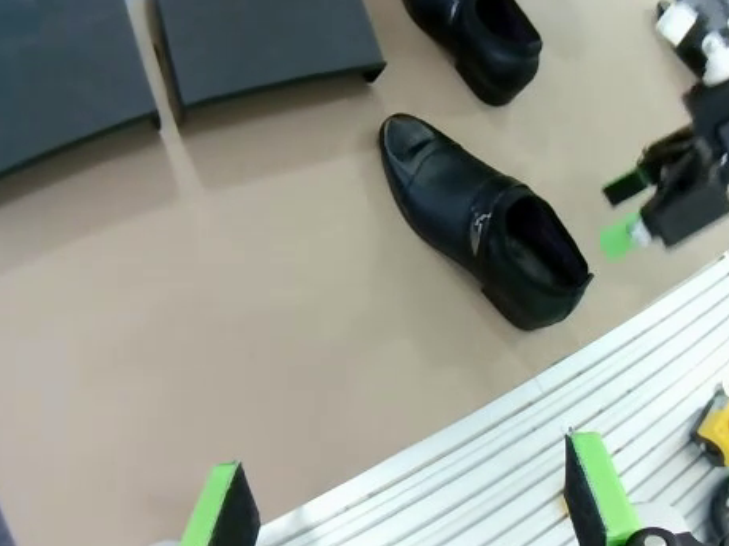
### For this image, determine the depth of pixel (547, 394).
28.0 inches

### How far does the camera sit from pixel (709, 169)?
13.9 inches

### Answer this for the image: pixel (175, 286) closer to the camera than pixel (408, 99)? Return a boolean.
True

### whats closer to the camera pixel (705, 102) or pixel (134, 194)
Pixel (705, 102)

### Depth estimate for pixel (445, 407), please.
21.0 inches

